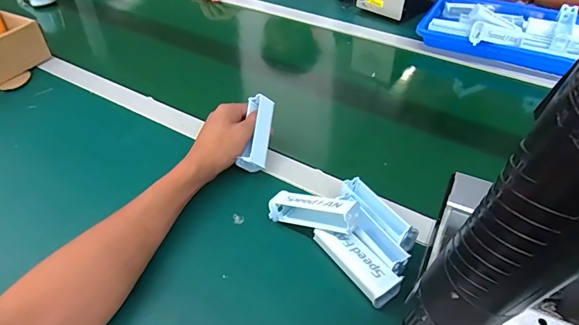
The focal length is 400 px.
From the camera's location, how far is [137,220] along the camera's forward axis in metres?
0.403

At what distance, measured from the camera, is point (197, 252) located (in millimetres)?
438

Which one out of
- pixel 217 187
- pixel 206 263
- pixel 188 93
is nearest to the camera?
pixel 206 263

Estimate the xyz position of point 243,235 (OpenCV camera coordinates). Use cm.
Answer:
(-5.4, 8.5, 46.3)

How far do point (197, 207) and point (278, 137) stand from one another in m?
1.169

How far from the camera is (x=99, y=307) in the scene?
360 millimetres

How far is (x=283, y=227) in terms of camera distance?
1.540 feet

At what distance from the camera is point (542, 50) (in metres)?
0.708

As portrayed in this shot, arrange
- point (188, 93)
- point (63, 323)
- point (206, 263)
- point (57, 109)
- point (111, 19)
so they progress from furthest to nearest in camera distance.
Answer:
point (188, 93) > point (111, 19) > point (57, 109) > point (206, 263) > point (63, 323)

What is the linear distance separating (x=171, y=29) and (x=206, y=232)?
112.0 centimetres

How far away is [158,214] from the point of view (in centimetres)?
42.5

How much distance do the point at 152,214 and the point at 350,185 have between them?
232mm

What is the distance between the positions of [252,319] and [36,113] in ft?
1.646

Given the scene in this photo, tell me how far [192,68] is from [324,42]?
0.495 meters

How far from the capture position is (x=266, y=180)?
20.78 inches

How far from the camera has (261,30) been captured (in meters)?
1.427

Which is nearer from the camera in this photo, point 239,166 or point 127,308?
point 127,308

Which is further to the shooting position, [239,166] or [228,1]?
[228,1]

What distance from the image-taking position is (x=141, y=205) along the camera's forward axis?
41.7 centimetres

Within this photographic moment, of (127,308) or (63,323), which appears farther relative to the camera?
(127,308)

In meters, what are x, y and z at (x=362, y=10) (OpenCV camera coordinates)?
(0.171, -0.356, 0.932)

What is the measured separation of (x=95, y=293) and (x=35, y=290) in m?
0.047

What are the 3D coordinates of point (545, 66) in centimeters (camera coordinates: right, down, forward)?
(46.0, -17.4, 71.5)
